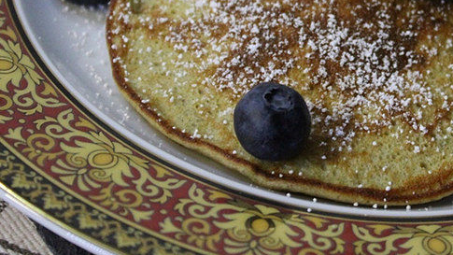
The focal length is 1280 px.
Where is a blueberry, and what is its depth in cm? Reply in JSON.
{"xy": [272, 121], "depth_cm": 26.9}
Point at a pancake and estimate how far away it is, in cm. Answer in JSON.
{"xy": [319, 45], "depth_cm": 29.6}
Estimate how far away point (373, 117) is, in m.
0.290
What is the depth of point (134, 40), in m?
0.301
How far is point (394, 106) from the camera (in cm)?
29.2
